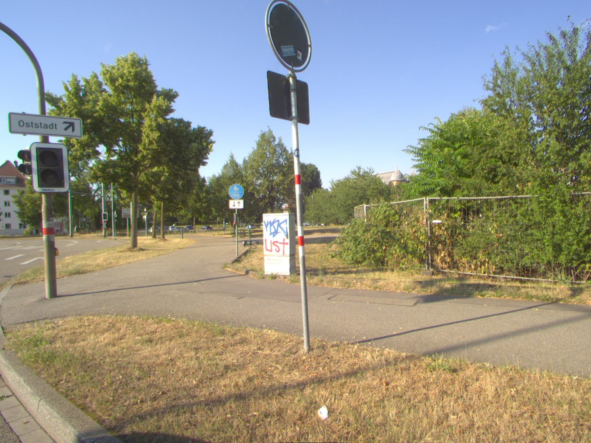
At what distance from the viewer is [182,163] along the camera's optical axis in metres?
18.2

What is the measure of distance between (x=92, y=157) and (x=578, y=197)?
18284 millimetres

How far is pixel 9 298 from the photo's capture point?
26.8 ft

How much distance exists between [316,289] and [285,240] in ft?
5.74

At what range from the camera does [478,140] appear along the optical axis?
9547 millimetres

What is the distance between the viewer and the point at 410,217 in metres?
9.52

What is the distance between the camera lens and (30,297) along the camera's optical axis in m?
8.12

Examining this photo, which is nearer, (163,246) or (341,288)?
(341,288)

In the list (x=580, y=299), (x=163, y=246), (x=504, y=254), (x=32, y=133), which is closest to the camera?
(x=580, y=299)

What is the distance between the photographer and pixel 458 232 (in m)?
9.28

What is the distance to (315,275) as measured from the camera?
359 inches

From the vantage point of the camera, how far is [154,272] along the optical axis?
11006mm

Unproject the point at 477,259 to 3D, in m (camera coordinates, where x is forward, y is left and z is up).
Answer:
(8.93, -4.59, -0.92)

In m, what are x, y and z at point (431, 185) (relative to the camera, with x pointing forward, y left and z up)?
(10.30, -3.92, 1.00)

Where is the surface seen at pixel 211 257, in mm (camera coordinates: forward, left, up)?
(14852, 3375, -1416)

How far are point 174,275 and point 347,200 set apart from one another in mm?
52628

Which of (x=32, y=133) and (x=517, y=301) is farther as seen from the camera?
(x=32, y=133)

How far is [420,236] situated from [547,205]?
283 centimetres

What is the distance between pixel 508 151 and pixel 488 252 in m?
2.37

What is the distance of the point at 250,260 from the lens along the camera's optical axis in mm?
13072

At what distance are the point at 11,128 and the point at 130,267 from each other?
19.6 feet

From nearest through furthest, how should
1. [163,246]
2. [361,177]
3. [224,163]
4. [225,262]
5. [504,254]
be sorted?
[504,254], [225,262], [163,246], [224,163], [361,177]

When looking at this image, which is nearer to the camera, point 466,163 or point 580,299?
point 580,299
